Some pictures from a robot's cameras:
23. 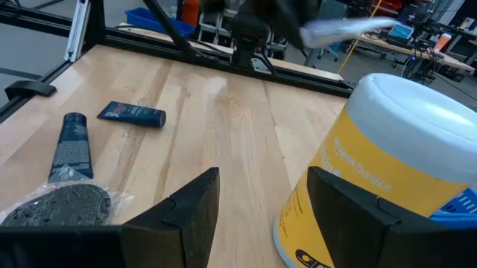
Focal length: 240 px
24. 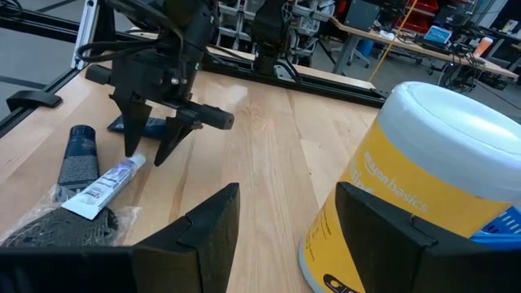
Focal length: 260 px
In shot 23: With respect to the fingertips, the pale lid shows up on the right side of the frame.
